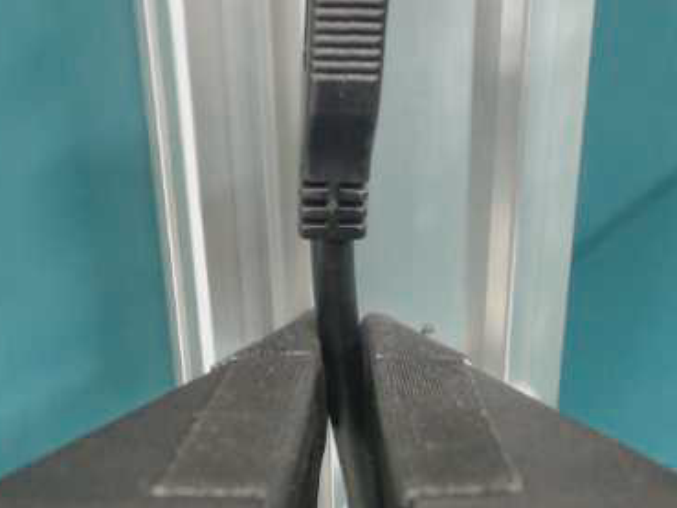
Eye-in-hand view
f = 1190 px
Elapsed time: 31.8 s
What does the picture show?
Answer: A dark gripper holds a black cable with a ribbed connector in front of a silver metal profile, with a teal surface on either side.
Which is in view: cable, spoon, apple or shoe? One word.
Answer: Cable
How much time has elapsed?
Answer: 31.8 seconds
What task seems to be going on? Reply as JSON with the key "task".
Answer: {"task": "handling a black cable with a gripper"}
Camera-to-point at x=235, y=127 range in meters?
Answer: 0.174 m.
